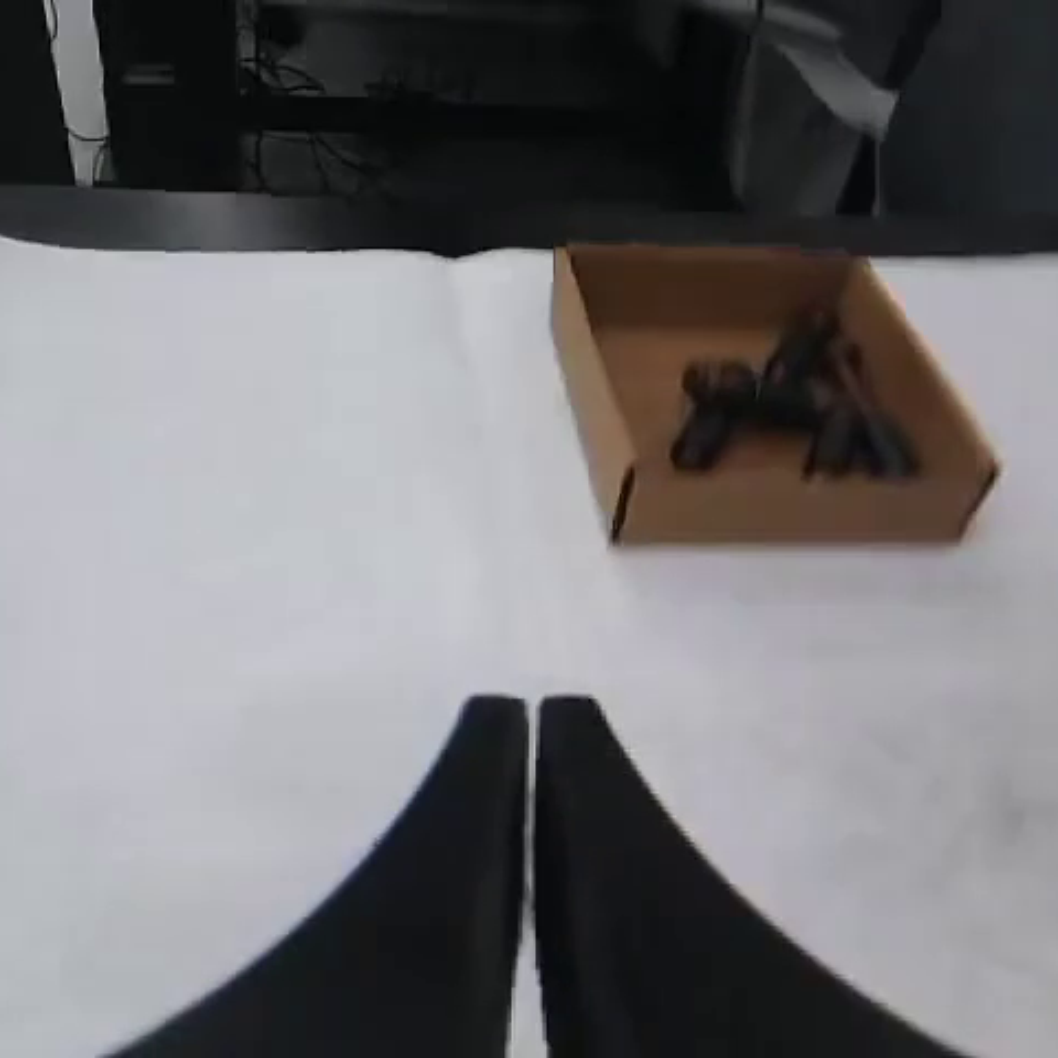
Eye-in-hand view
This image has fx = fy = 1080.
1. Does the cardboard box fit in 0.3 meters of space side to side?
Yes.
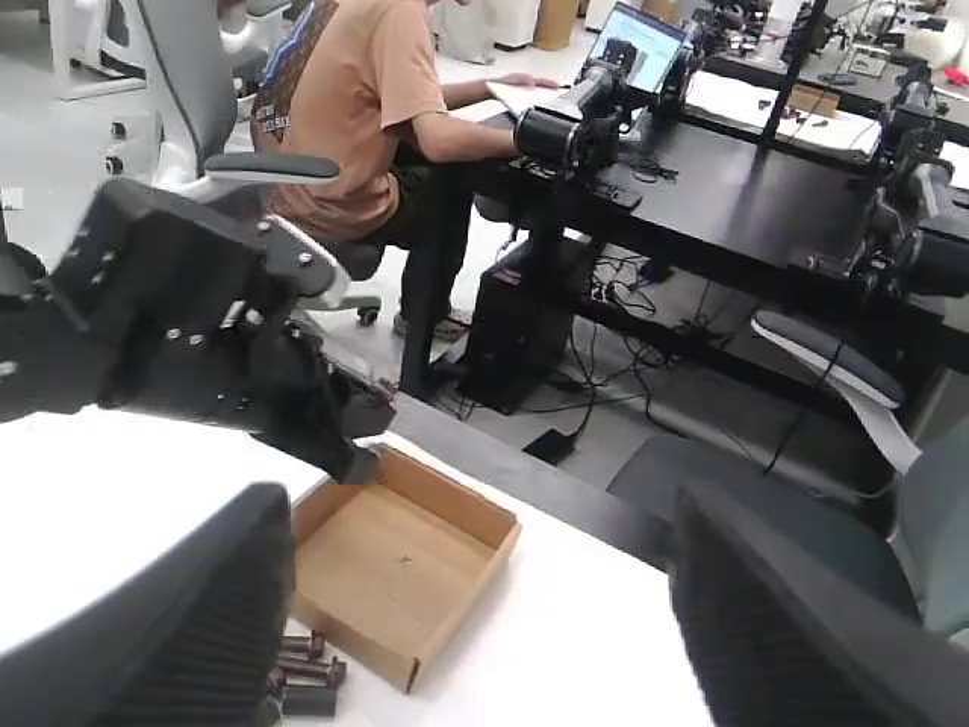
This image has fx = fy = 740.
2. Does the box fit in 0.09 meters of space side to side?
No.
